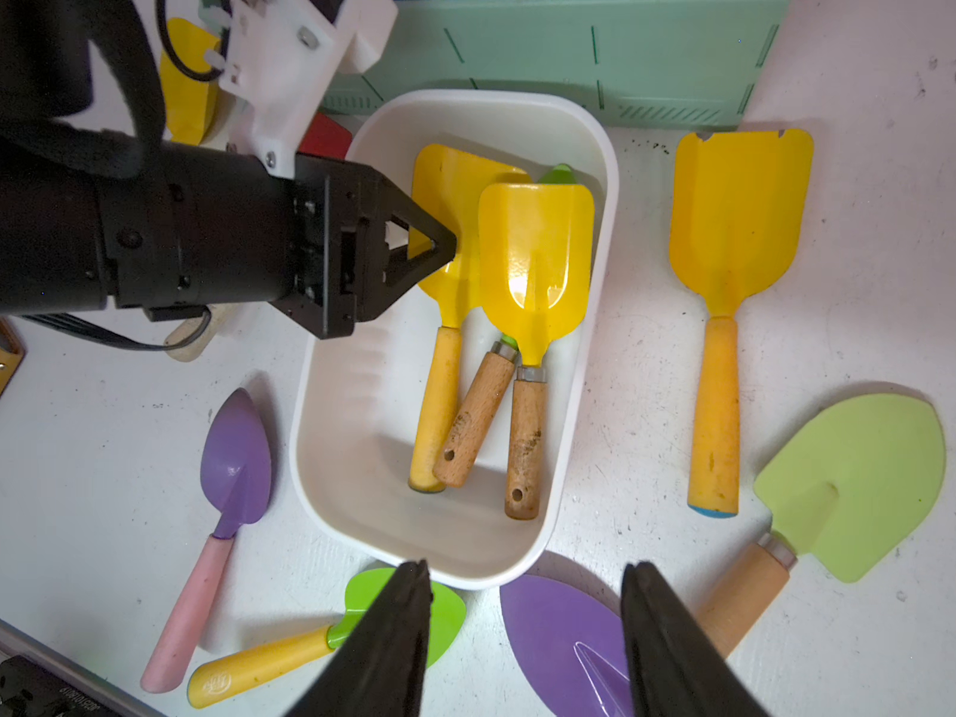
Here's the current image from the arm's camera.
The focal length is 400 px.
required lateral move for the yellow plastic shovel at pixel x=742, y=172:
Right.
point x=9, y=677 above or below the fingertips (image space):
Below.
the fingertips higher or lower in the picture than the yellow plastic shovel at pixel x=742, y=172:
Lower.
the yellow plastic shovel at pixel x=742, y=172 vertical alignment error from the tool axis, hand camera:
7.3 centimeters up.
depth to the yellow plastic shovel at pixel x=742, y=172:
23.9 centimeters.
